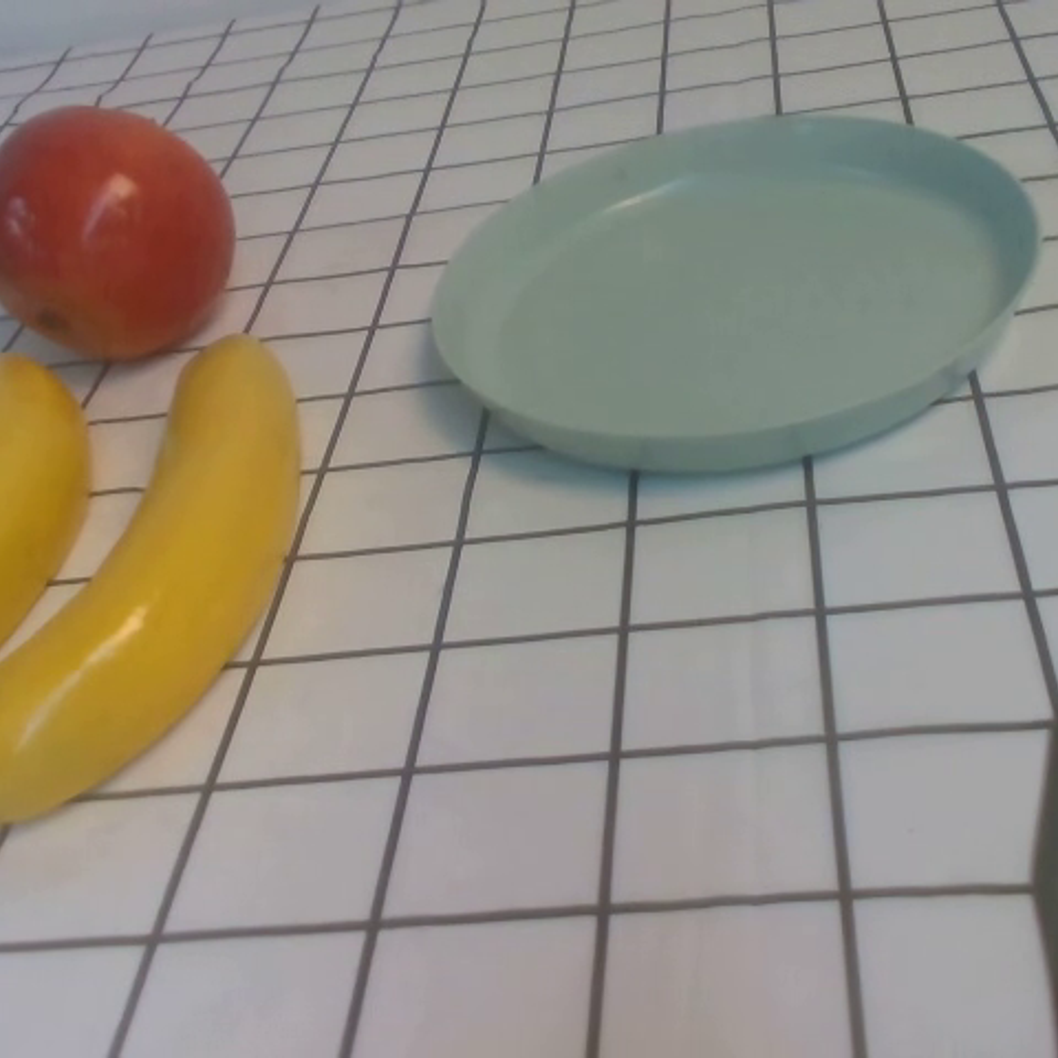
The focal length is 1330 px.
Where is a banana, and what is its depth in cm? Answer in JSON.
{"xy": [122, 662], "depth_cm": 34.0}
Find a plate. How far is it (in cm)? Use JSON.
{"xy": [754, 292], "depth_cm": 48.6}
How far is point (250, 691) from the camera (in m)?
0.37
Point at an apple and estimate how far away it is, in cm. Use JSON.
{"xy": [102, 219], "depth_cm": 48.3}
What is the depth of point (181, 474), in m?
0.39
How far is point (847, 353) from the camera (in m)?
0.44
